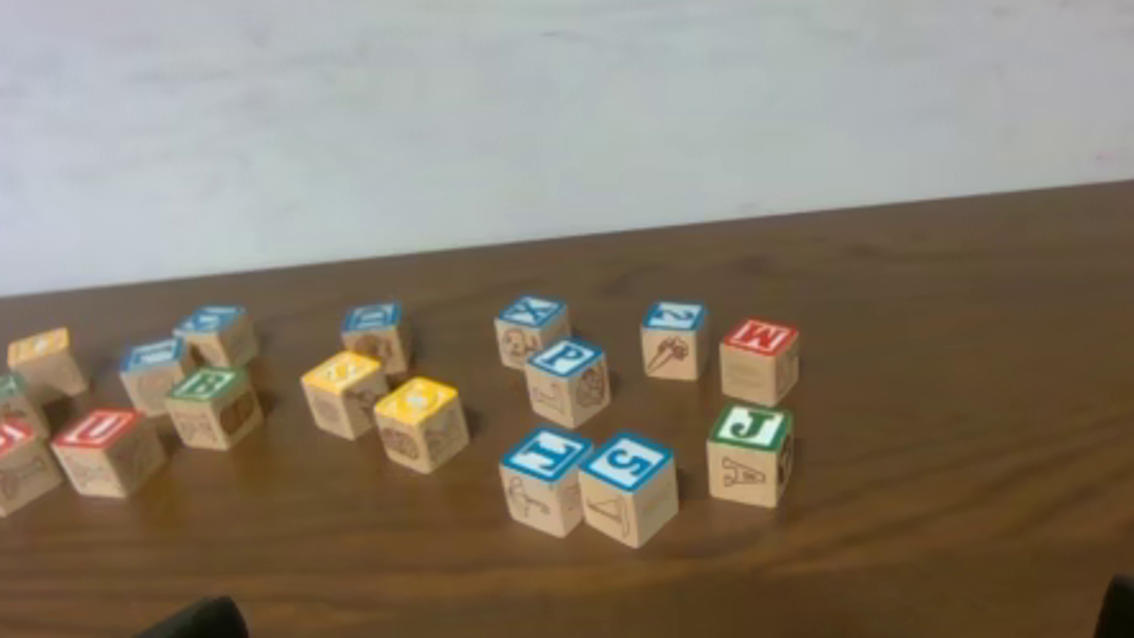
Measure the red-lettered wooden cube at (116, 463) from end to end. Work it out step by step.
True size ≈ 4.1 cm
Endpoints: (90, 416), (131, 490)
Apparent size = √((131 − 90)² + (490 − 416)²) = 85 px
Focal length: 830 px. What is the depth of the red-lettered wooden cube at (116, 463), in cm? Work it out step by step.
Distance from the camera = focal length × true size / apparent size = 830 × 4.1 / 85 = 40.0 cm
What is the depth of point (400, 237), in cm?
60.7
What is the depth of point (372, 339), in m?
0.46
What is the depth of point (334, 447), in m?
0.42
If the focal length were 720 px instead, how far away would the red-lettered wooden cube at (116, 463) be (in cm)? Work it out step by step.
Distance from the camera = focal length × true size / apparent size = 720 × 4.1 / 85 = 34.7 cm
